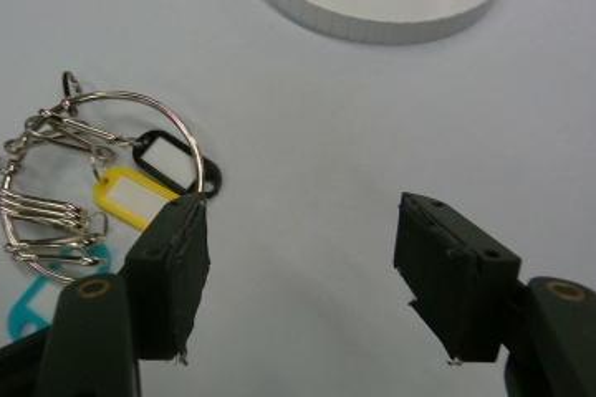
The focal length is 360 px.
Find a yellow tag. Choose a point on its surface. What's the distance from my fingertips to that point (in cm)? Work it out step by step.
Where the fingertips would meet: at (299, 219), depth ~ 11.2 cm
Yellow tag: at (131, 196), depth ~ 16.5 cm
Ahead = object depth - fingertip depth = 16.5 - 11.2 = 5.3 cm
Right of the fingertips ~ -7.3 cm
Down from the fingertips ~ -0.7 cm
Distance = sqrt(ahead**2 + right**2 + down**2) = sqrt(5.3**2 + (-7.3)**2 + (-0.7)**2) = 9.0 cm
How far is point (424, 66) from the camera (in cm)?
20.4
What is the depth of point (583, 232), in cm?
16.6
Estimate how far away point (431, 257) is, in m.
0.08
